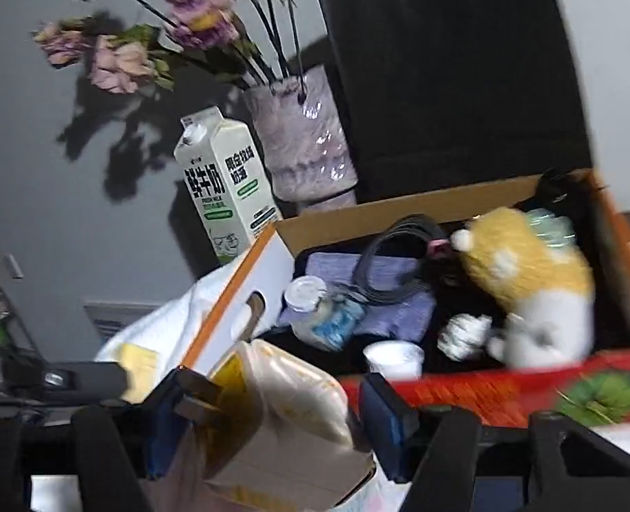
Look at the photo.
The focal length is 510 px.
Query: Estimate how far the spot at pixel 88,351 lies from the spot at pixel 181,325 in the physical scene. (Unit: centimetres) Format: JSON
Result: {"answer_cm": 115.8}
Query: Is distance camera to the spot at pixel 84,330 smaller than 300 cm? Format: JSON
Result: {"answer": true}
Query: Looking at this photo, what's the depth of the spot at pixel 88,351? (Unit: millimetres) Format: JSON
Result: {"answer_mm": 1474}
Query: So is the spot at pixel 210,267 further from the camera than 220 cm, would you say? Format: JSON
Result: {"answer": false}
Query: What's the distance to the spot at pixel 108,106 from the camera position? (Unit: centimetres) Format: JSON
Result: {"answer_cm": 89.8}
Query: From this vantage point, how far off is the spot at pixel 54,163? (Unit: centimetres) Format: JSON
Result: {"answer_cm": 107.9}
